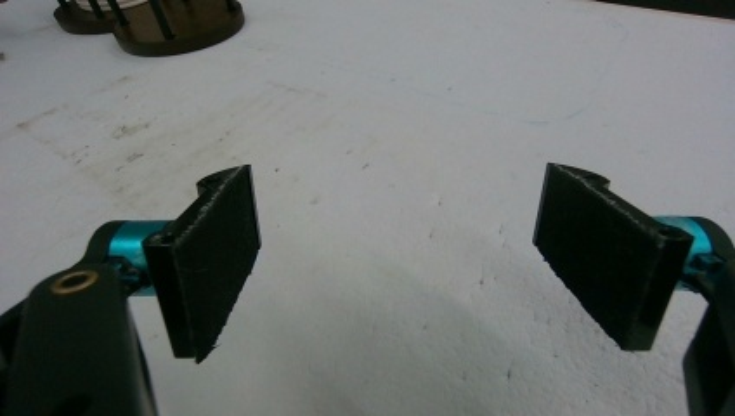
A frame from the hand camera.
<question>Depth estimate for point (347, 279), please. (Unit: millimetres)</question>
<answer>Close to 141 mm.</answer>
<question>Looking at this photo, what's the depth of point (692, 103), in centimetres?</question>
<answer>Looks like 20.6 cm.</answer>
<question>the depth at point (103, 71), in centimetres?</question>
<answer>It's roughly 28.3 cm from the lens.</answer>
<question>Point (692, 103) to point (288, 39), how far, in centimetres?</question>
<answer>Approximately 27.3 cm.</answer>
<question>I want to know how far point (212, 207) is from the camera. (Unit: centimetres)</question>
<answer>Its depth is about 8.2 cm.</answer>
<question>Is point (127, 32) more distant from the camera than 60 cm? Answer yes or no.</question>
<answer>no</answer>
